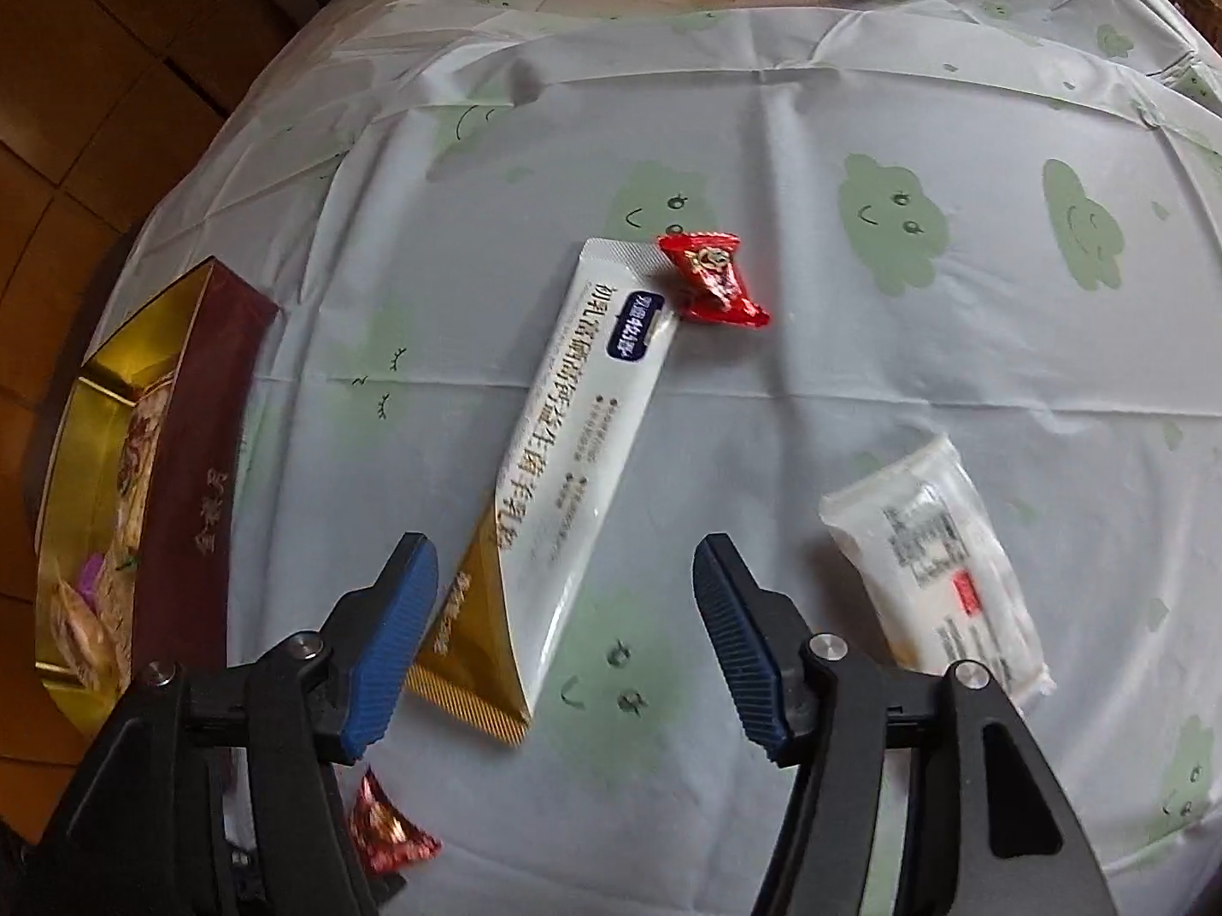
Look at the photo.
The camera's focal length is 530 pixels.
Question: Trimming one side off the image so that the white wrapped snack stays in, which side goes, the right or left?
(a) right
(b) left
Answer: b

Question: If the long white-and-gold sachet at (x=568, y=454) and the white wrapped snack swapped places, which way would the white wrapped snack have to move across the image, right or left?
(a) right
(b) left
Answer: b

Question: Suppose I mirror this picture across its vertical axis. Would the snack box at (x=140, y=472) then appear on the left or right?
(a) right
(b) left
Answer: a

